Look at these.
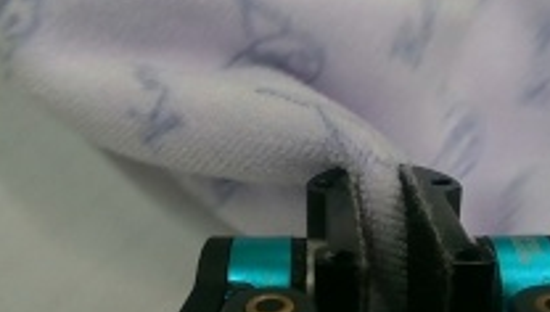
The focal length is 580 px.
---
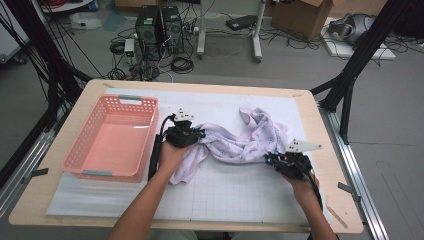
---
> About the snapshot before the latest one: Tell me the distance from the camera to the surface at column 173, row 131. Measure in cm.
12.7
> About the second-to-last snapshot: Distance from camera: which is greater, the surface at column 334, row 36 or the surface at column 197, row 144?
surface at column 334, row 36
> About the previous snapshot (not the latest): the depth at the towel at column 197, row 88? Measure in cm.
12.9
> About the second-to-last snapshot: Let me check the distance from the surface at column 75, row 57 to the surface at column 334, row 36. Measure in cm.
6.3
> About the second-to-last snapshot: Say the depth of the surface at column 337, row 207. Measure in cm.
9.1
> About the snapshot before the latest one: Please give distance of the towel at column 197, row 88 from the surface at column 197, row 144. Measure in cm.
1.3
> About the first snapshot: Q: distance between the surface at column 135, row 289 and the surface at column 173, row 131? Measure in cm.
5.1
